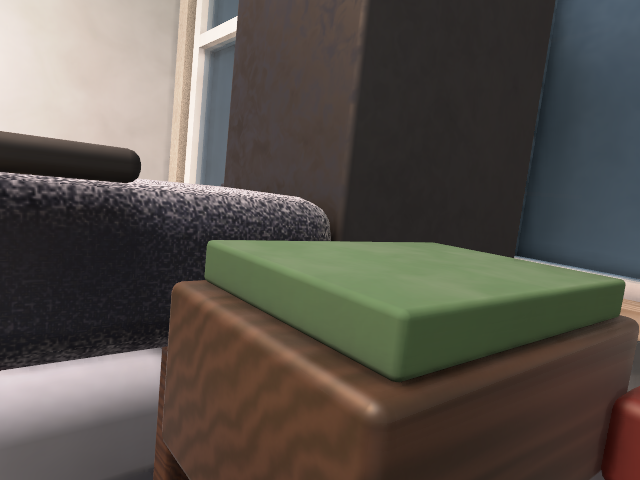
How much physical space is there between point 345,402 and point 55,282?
318 mm

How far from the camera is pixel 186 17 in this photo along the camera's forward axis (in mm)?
2572

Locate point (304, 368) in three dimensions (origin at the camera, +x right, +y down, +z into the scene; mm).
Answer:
(-7, 54, 183)

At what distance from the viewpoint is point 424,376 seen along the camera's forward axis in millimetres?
181

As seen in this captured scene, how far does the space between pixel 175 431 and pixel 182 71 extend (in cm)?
269.2

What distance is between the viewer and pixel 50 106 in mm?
2653

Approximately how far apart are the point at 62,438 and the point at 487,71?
105.1cm

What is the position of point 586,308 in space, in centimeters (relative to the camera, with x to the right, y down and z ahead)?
(17.4, 4.5, 28.2)

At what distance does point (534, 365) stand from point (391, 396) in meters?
0.104

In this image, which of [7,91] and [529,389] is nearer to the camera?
[529,389]

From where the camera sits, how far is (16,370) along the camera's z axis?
34.94 inches

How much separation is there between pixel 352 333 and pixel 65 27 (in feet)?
10.504

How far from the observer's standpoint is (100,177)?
0.357m

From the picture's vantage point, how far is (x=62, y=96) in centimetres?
268.3

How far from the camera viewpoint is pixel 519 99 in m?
0.814

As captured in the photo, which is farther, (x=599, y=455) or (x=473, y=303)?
(x=599, y=455)

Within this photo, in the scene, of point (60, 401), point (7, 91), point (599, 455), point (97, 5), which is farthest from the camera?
point (97, 5)

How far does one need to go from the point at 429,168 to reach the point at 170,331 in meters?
0.503

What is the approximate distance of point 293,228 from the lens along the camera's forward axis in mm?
525

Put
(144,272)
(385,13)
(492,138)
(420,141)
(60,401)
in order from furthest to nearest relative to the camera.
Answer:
(60,401), (492,138), (420,141), (385,13), (144,272)

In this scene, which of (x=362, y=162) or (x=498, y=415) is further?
(x=362, y=162)

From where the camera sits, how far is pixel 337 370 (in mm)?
177

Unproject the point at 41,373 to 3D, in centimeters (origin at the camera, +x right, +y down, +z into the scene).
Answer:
(-57.5, 27.5, 89.3)
